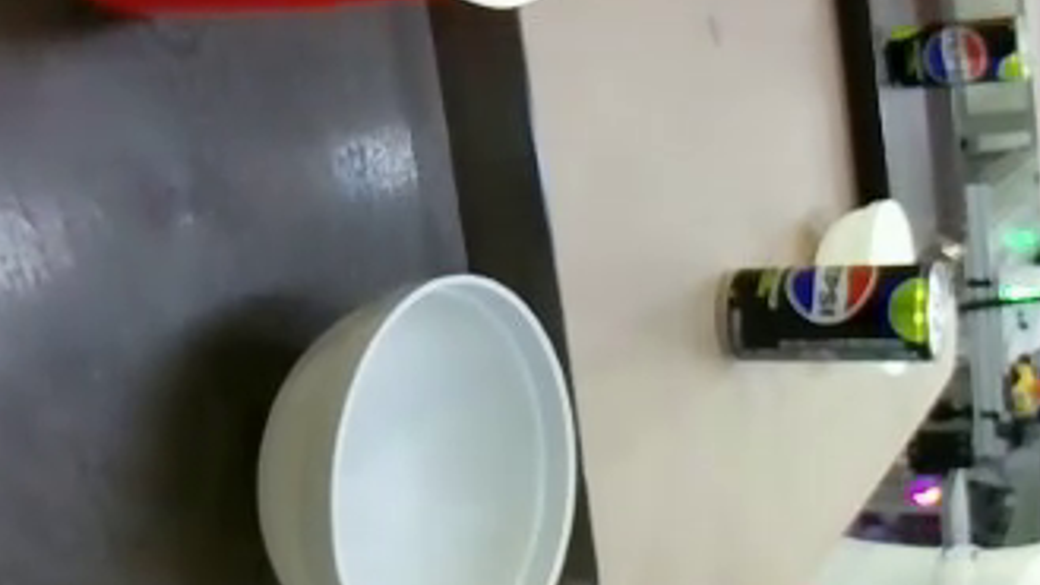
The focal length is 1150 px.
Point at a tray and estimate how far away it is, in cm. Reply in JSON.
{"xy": [7, 241], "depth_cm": 24.1}
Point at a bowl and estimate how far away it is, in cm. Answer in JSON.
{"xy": [422, 460], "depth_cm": 35.3}
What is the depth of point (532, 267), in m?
0.40
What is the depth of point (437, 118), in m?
0.39
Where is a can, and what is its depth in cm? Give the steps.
Pixel: (779, 311)
Edges: (722, 311), (949, 311)
Size in pixels = 949 - 722 = 227 px
Real size ≈ 12.1 cm
Distance from the camera = focal length · real size / size in pixels = 1150 · 12.1 / 227 = 61.3 cm
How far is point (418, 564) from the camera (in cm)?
34.5
